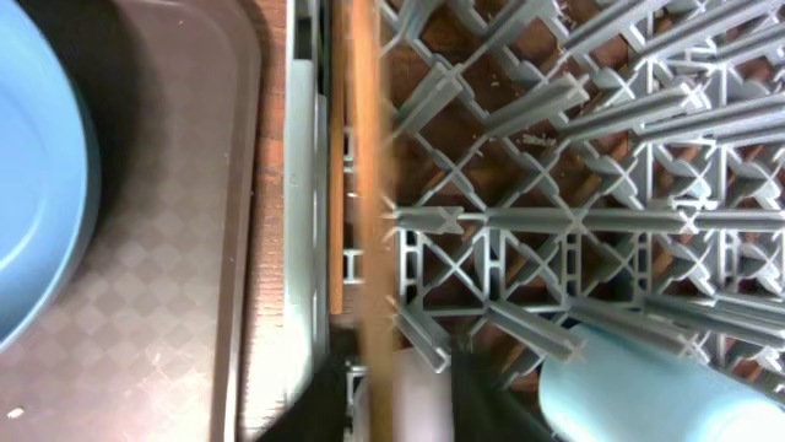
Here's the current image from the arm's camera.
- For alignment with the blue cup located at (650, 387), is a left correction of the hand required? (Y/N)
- N
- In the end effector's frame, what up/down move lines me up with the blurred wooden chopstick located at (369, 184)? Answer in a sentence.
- The up/down move of the end effector in its own frame that lines it up with the blurred wooden chopstick located at (369, 184) is 2.4 cm up.
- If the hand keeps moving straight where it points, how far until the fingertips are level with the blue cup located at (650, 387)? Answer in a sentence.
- For the fingertips to be even with the blue cup located at (650, 387), the arm must advance 5.5 cm.
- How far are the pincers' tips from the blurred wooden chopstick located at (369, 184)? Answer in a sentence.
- The distance separating the blurred wooden chopstick located at (369, 184) from the fingertips is 6.5 cm.
